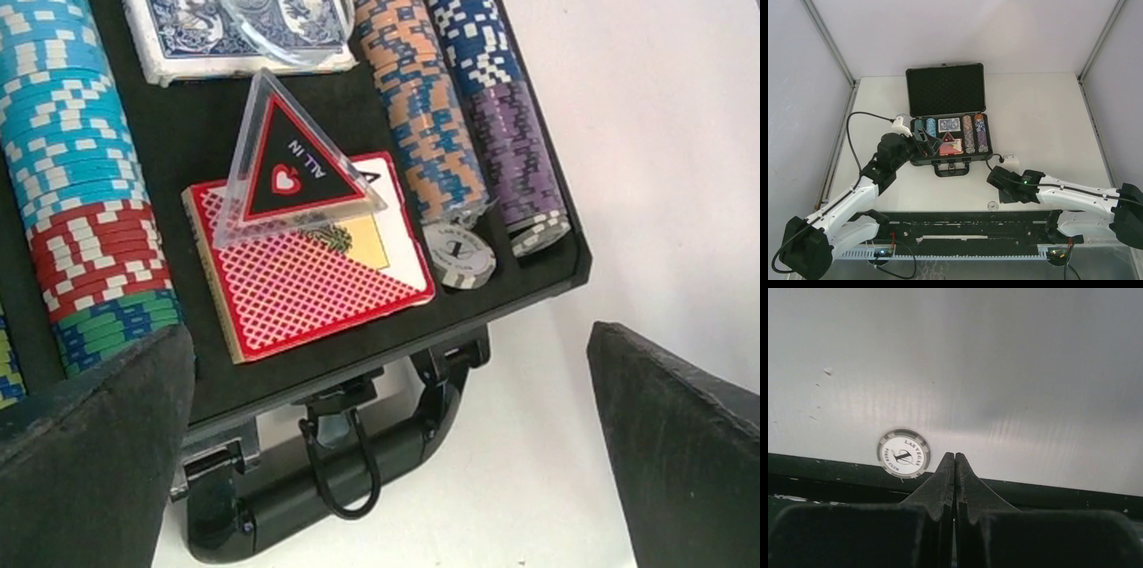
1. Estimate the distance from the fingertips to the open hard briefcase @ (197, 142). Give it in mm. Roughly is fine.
It measures 139 millimeters.
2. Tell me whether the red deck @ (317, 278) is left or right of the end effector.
Left, as far as I can tell.
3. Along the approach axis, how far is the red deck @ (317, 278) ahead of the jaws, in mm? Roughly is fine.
Still 78 millimeters.
